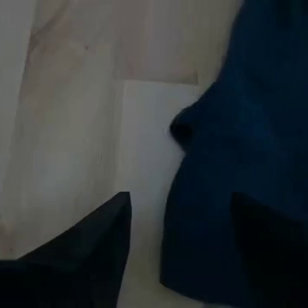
**Tell me the horizontal and vertical moves to align the end effector with the dark navy garment near (290,128). Use a full sentence.**
Getting the TCP in line with the dark navy garment near (290,128) takes 6.0 centimetres to the right and 1.9 centimetres up.

**How far must you still advance to be level with the dark navy garment near (290,128)? Use a full sentence.**
Looking down the gripper's axis, the fingertips are behind the dark navy garment near (290,128) by 4.2 centimetres.

